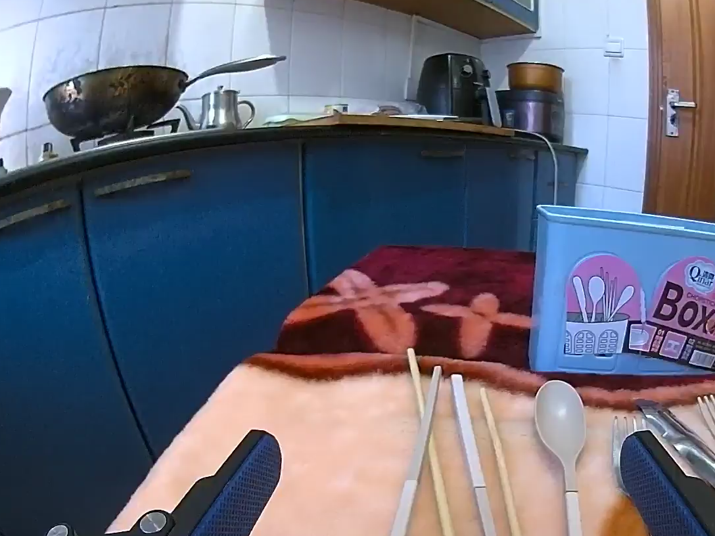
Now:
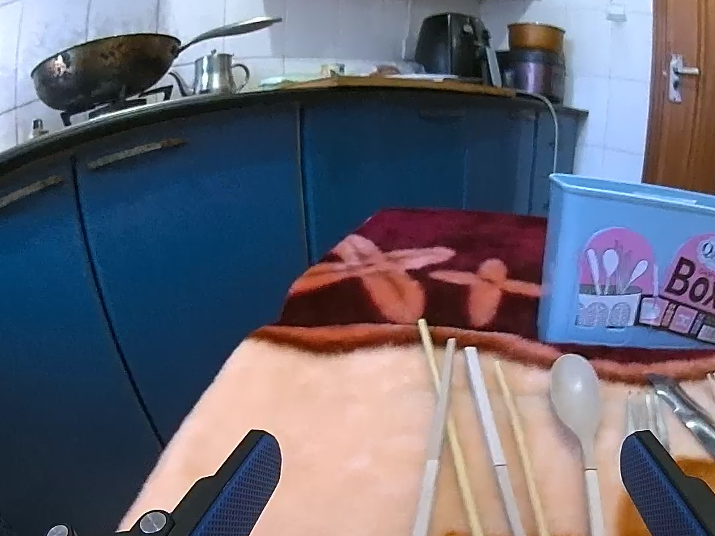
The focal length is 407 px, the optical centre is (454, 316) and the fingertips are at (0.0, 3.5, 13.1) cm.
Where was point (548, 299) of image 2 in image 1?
[537, 329]
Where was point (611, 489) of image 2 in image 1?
[594, 510]
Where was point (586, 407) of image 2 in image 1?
[570, 432]
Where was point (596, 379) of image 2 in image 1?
[581, 405]
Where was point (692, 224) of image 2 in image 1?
[678, 248]
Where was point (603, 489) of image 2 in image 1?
[584, 511]
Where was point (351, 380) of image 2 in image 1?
[340, 405]
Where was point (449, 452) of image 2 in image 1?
[428, 475]
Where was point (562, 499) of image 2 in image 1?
[542, 522]
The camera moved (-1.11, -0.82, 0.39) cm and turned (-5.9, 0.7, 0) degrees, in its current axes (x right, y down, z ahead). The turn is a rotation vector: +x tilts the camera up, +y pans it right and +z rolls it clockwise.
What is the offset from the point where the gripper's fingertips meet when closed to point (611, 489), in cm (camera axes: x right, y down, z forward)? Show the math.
Same point in image 1: (594, 510)
Lens distortion: too large to triangulate
Depth by eye ≈ 16.3 cm
Right of the camera ≈ 7.1 cm
Down from the camera ≈ 7.8 cm
From the fingertips = (right, down, depth) - fingertips = (7.1, 7.8, 16.3) - (0.0, 3.5, 13.1) = (7.1, 4.3, 3.2) cm
Would the fingertips close on that exact spot? no
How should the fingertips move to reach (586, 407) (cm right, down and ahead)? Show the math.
Same point in image 1: (570, 432)
Lens distortion: small
Without the rotation = (570, 432) rotated by (5.9, -0.7, 0) degrees = (562, 388)
Parallax in x = 562 - 586 = -24 px
Pixels from centre = 562 - 454 = 108 px
Depth = (focal length × move right - pixels from centre × move ahead) / parallax = (407 × (-1.11) - 108 × 0.39) / (-24) = (-451.77 - 42.12) / (-24) = -493.89 / (-24) = 20.6 cm
Right of the camera ≈ 7.0 cm
Down from the camera ≈ 4.9 cm
From the fingertips = (right, down, depth) - fingertips = (7.0, 4.9, 20.6) - (0.0, 3.5, 13.1) = (7.0, 1.4, 7.5) cm
Would the fingertips close on that exact spot? no
